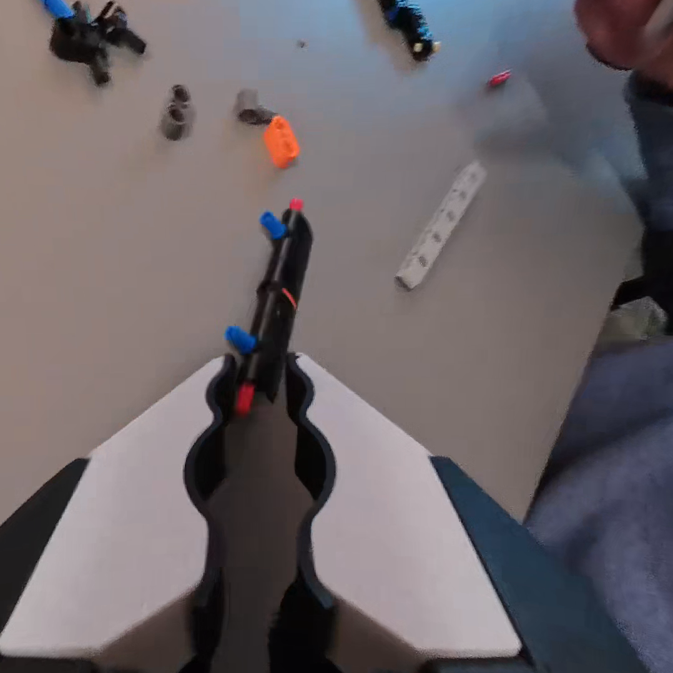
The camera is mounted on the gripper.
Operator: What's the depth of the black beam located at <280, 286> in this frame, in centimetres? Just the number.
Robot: 16.7
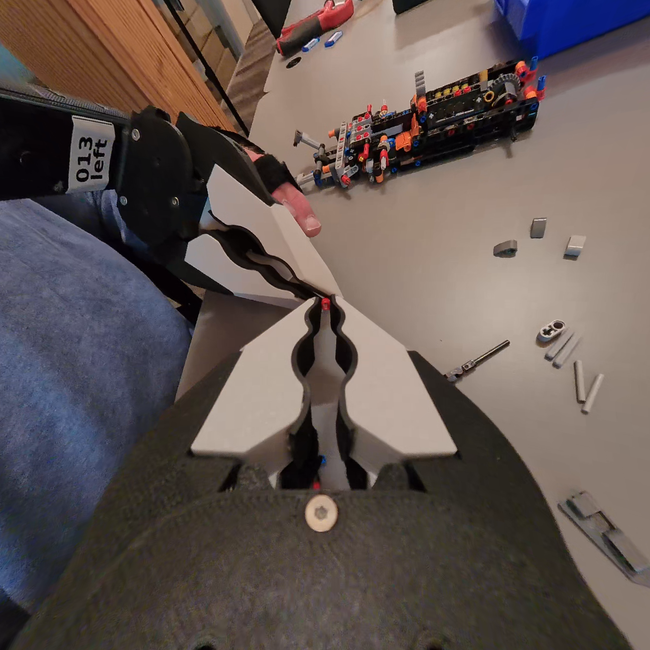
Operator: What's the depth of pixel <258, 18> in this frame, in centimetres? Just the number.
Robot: 381.1
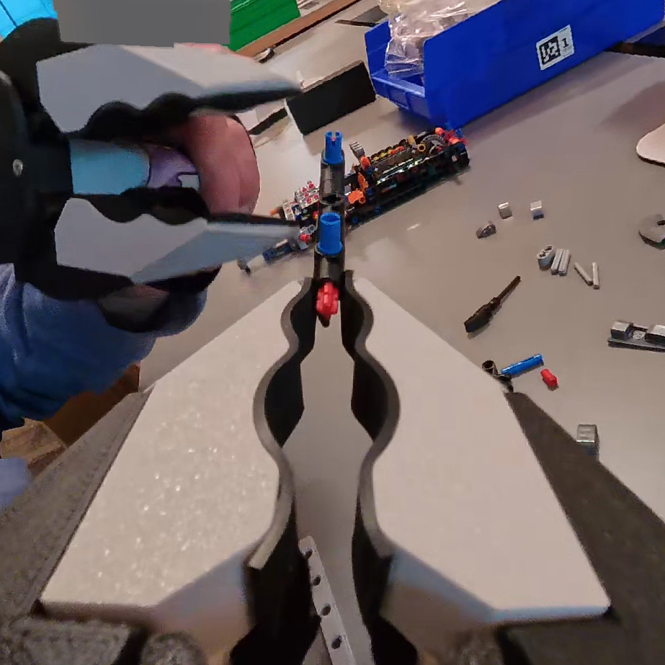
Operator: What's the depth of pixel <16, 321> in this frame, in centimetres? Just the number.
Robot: 36.5
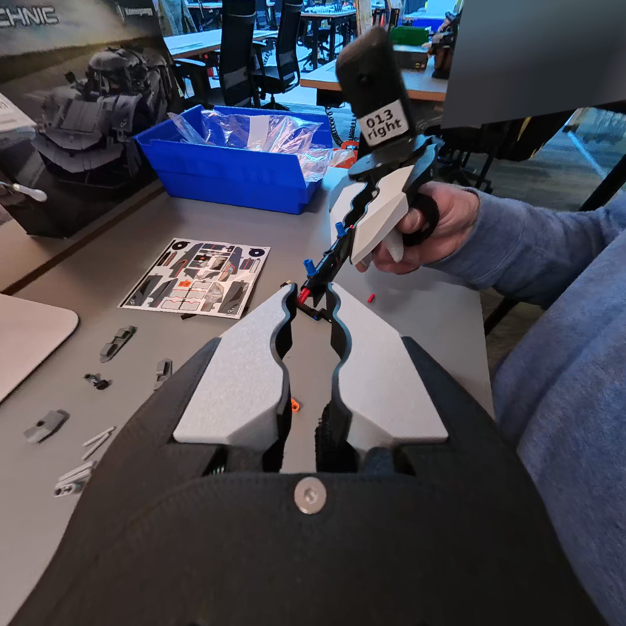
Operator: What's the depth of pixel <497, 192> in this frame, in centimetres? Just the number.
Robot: 207.8
